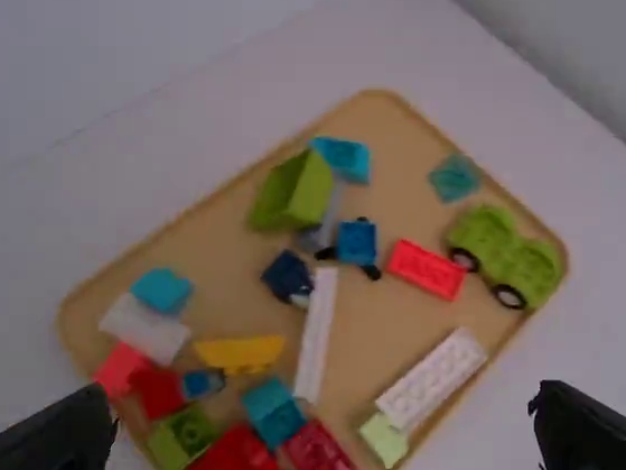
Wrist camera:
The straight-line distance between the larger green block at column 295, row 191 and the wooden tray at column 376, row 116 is 151 millimetres.
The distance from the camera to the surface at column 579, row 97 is 505 millimetres.
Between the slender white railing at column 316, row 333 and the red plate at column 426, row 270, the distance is 121 millimetres.
